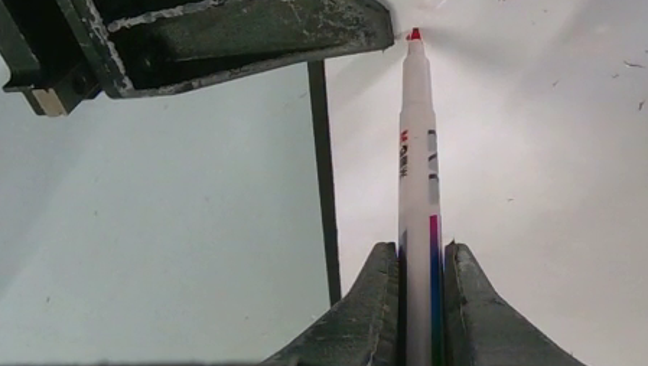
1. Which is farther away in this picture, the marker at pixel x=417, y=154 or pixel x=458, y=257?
marker at pixel x=417, y=154
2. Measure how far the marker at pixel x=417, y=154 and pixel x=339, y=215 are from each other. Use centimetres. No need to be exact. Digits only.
11
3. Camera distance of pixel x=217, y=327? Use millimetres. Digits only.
358
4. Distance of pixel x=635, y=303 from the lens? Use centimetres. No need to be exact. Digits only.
25
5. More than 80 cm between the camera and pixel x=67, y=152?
no
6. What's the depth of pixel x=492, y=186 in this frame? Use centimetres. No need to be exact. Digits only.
23
